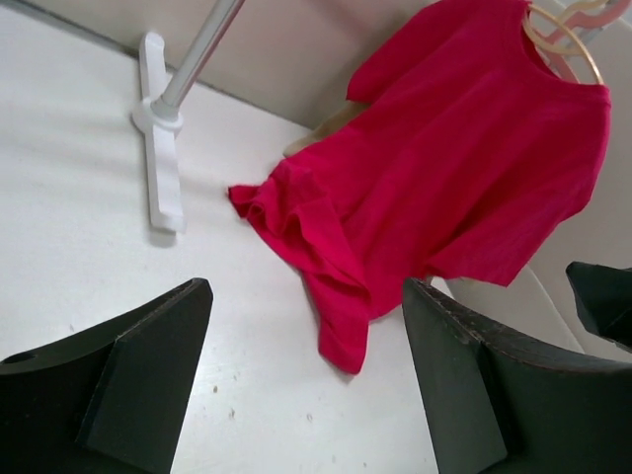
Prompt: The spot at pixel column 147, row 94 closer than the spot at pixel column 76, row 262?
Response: No.

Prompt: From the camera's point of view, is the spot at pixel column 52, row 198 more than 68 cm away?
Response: No.

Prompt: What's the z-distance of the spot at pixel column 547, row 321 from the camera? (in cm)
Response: 72.4

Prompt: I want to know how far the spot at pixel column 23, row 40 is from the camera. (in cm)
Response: 44.9

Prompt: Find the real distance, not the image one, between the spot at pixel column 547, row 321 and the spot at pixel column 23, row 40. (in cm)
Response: 91.2

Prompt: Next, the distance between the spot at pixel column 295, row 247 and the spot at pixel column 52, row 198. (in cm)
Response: 28.5

